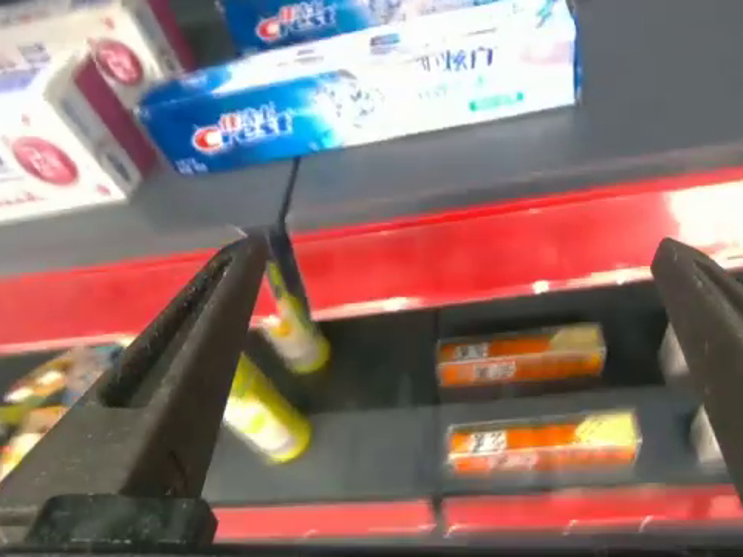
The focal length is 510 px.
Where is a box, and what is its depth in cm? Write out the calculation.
Position in the image: (474, 64)
Edge pixels: (147, 128), (574, 45)
Size in the image = sqrt((574 - 147)^2 + (128 - 45)^2) = 435 px
Real size ≈ 19.8 cm
Distance = focal length * real size / size in the image = 510 * 19.8 / 435 = 23.2 cm
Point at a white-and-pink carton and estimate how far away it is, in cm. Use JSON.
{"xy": [17, 36], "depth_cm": 28.4}
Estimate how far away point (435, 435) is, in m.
0.57
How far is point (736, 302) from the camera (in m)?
0.10
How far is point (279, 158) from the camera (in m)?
0.25
